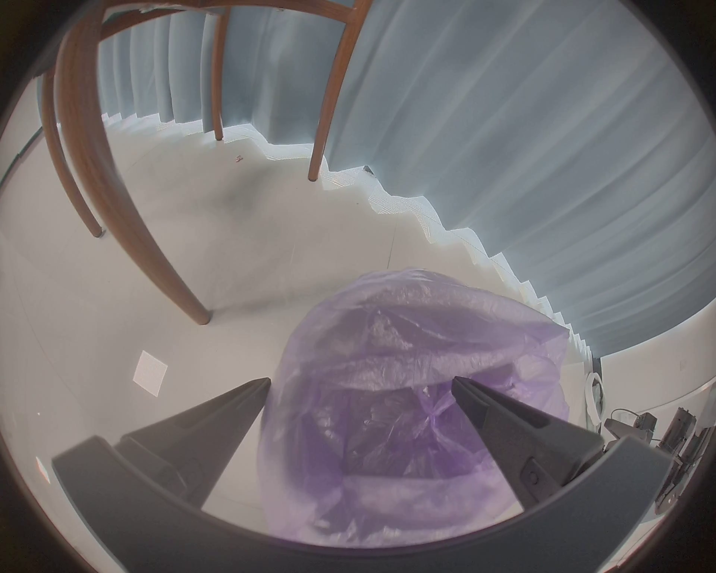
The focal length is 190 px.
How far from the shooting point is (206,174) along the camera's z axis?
0.362 meters

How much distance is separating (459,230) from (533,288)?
0.461 metres

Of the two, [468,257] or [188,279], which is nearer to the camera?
[188,279]

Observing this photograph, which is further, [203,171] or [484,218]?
[484,218]

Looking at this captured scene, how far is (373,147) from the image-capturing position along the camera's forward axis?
17.97 inches

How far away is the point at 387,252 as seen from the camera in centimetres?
46.6

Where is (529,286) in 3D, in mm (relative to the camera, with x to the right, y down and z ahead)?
(744, -2, 664)

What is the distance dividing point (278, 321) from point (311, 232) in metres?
0.204

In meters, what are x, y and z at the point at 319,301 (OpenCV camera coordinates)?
(-0.072, 0.028, 0.357)

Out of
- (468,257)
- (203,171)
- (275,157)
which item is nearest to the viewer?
(203,171)

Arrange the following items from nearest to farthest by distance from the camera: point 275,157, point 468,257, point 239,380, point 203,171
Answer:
point 239,380
point 203,171
point 275,157
point 468,257

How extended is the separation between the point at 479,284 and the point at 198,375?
75.4 cm

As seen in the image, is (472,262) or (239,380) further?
(472,262)

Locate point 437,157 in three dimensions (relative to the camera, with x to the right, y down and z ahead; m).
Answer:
(0.203, -0.331, 0.414)

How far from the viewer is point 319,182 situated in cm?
47.5

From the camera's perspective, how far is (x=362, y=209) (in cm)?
49.2

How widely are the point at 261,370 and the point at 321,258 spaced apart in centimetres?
24.1

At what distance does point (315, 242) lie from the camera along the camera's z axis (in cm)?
40.3

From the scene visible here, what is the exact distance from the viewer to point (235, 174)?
0.392 m

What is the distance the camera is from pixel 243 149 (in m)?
0.431

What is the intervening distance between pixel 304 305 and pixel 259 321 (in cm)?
8.5

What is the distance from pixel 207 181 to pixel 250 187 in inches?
4.53

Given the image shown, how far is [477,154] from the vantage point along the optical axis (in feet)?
1.276
